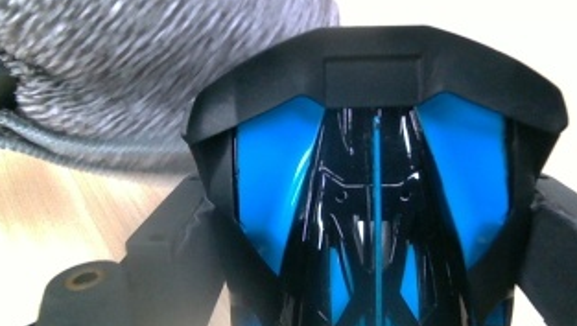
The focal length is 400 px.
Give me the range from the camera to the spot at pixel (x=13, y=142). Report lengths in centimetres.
12.5 centimetres.
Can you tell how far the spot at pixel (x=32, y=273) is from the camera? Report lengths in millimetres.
201 millimetres.
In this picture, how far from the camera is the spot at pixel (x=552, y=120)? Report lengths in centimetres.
6.5 centimetres.
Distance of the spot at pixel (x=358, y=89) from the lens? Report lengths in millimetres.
68 millimetres.
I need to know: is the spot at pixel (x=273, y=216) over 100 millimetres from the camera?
No.
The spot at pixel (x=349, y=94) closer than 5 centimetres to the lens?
No.
